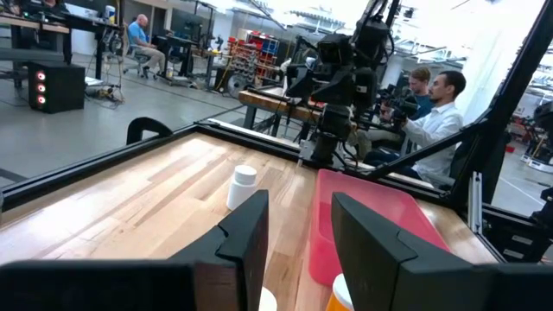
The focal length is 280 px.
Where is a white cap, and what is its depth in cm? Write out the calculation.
Location: (244, 172)
Edges: (234, 175), (256, 175)
Apparent span = 256 - 234 = 22 px
Actual span ≈ 3.5 cm
Distance = focal length · actual span / apparent span = 280 · 3.5 / 22 = 44.5 cm
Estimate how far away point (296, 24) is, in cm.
434.1
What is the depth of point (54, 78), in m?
2.961
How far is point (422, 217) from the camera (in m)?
0.456
